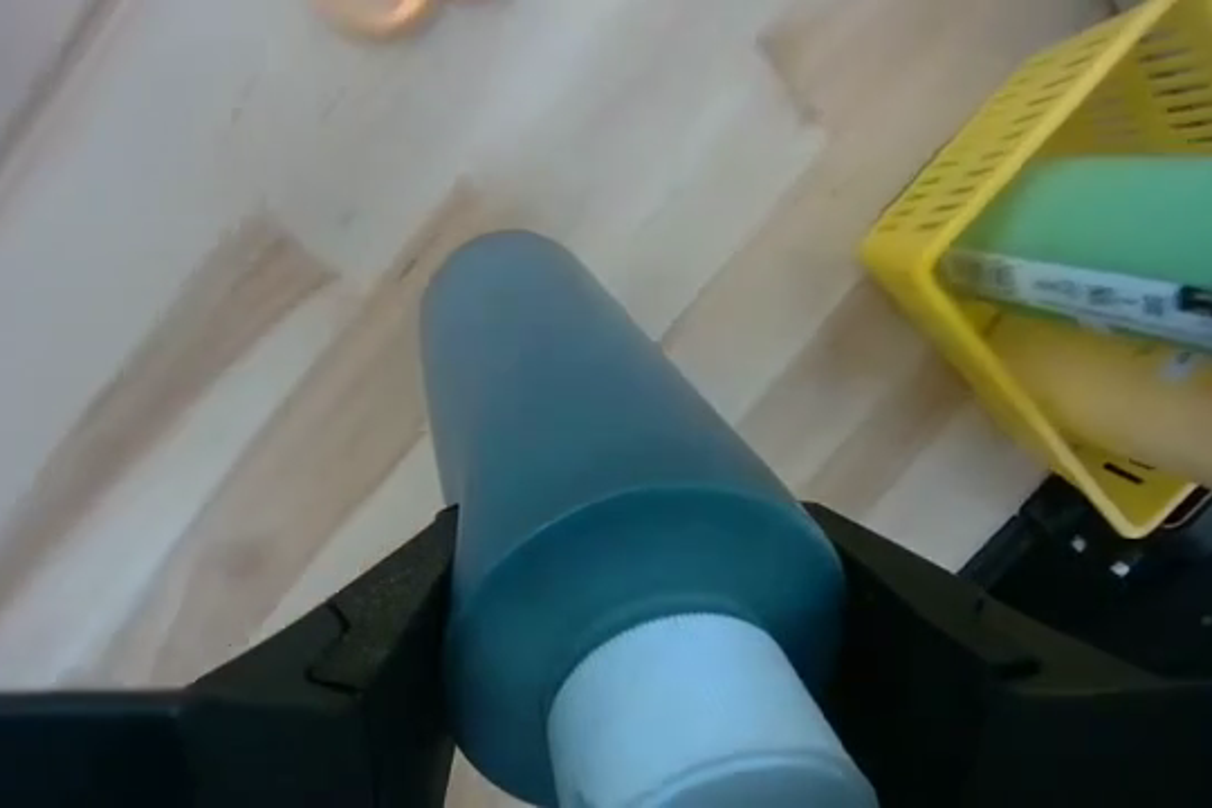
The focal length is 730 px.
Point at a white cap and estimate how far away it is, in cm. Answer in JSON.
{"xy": [692, 728], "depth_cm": 6.0}
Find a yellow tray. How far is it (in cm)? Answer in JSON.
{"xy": [1150, 88], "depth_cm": 23.1}
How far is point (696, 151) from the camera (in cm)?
23.9
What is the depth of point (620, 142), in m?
0.23
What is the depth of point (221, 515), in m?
0.25
